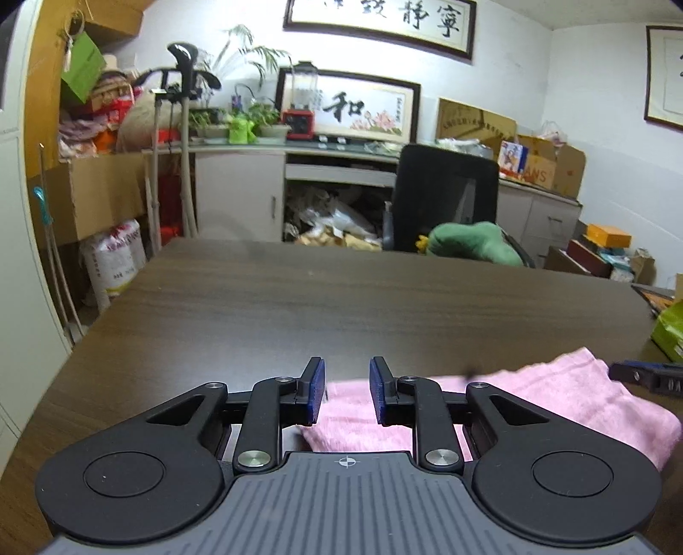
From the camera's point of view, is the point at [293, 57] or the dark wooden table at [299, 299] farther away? The point at [293, 57].
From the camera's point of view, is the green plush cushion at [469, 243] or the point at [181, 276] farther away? The green plush cushion at [469, 243].
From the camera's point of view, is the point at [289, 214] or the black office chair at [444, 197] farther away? The point at [289, 214].
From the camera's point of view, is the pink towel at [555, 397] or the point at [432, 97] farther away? The point at [432, 97].
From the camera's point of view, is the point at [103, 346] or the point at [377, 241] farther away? The point at [377, 241].
